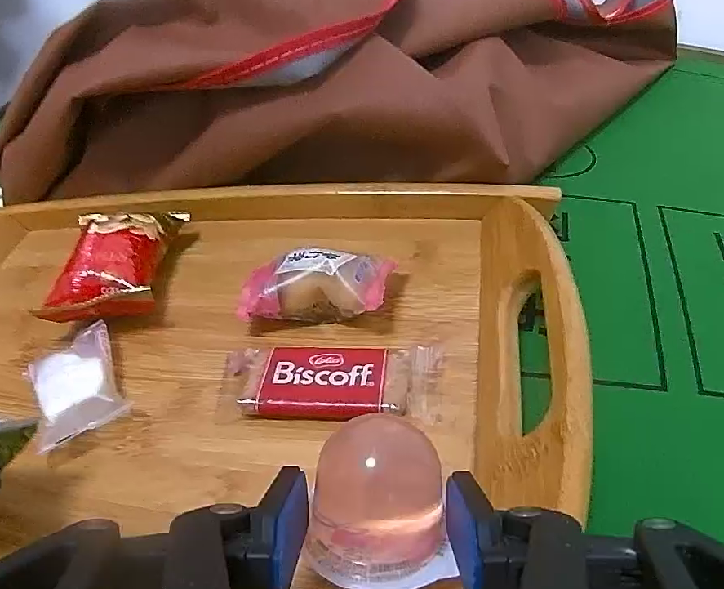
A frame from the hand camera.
the depth at the spot at pixel (128, 240)? No need to be exact. Tell me briefly.

Maybe 0.28 m.

I'd like the distance from the camera to the spot at pixel (414, 56). No need to be exact. Tell me briefly.

Looks like 0.36 m.

Checking: how far is the spot at pixel (632, 131) from my camera right now? No need to be exact. Tell me briefly.

About 0.42 m from the camera.

Does the spot at pixel (609, 389) or the spot at pixel (503, 68) sit farther from the camera? Answer in a sentence.

The farther one is the spot at pixel (503, 68).

How far off is the spot at pixel (318, 199) from whoever took this picture? No need to be exact. Answer in a sentence.

The spot at pixel (318, 199) sits about 0.33 m away.

